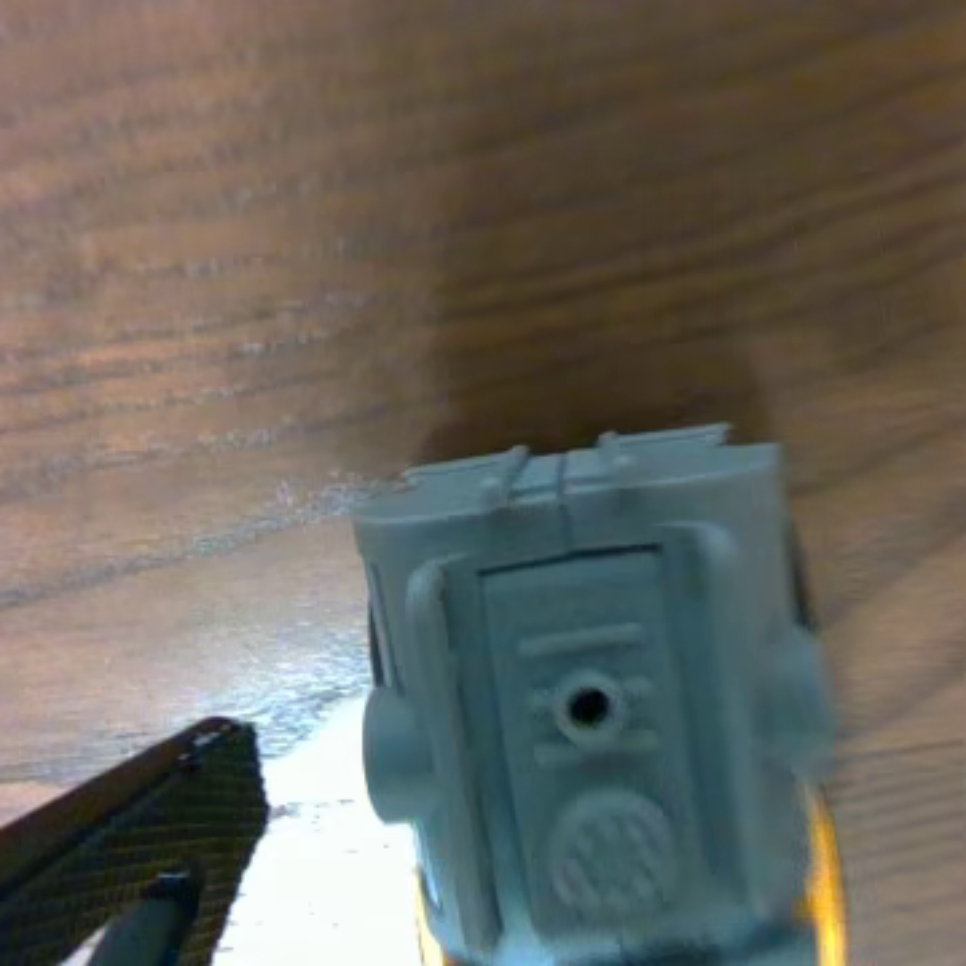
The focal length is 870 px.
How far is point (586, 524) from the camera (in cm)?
8.3
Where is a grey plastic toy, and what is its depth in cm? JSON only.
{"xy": [599, 723], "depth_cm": 8.2}
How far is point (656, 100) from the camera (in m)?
0.144
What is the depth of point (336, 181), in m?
0.143
